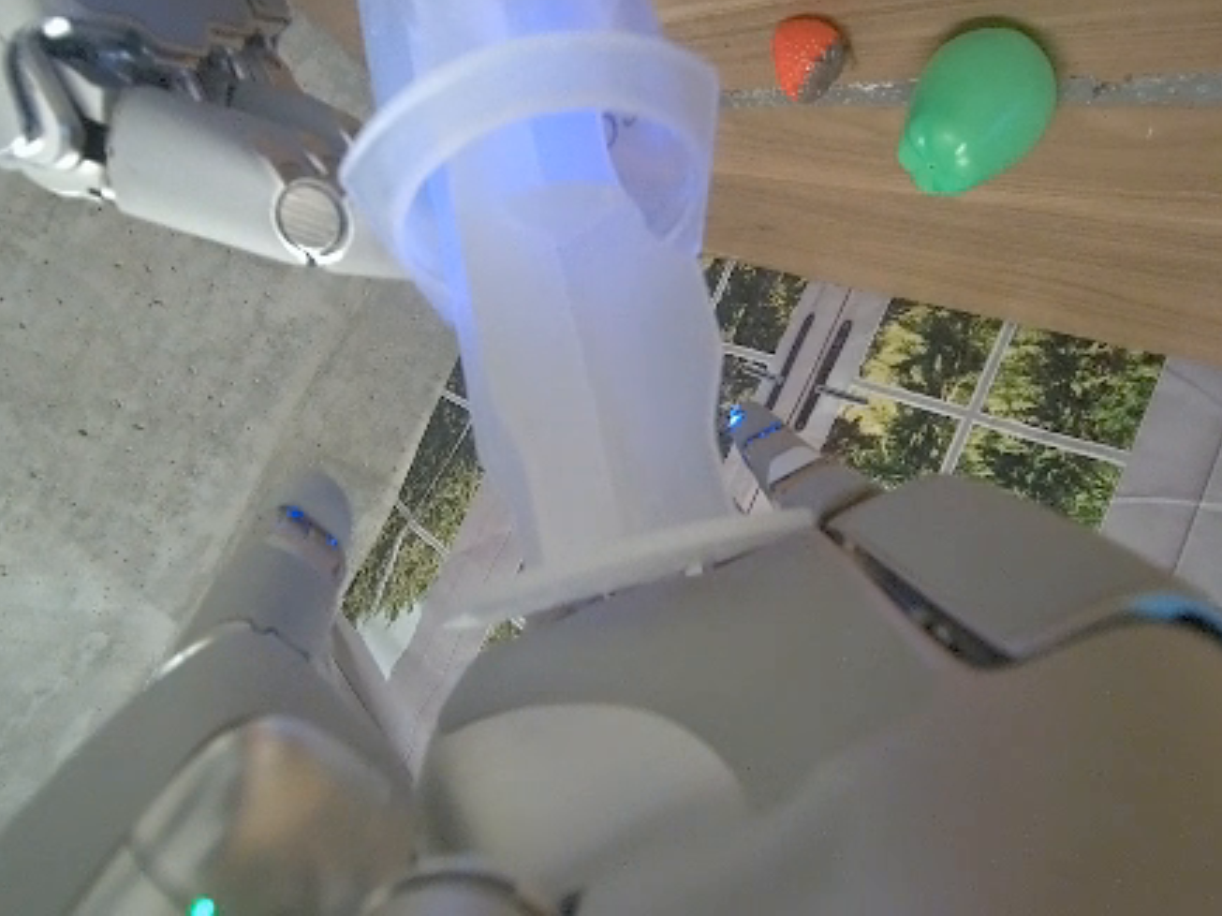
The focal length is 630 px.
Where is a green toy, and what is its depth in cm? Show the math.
Location: (987, 88)
Endpoints: (927, 65), (1018, 156)
Span in the image = √((1018 − 927)² + (156 − 65)²) = 129 px
Physical span ≈ 6.5 cm
Distance = focal length × physical span / span in the image = 630 × 6.5 / 129 = 31.7 cm
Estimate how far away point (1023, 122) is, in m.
0.322
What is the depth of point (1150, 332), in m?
0.482
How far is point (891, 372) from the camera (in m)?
0.622
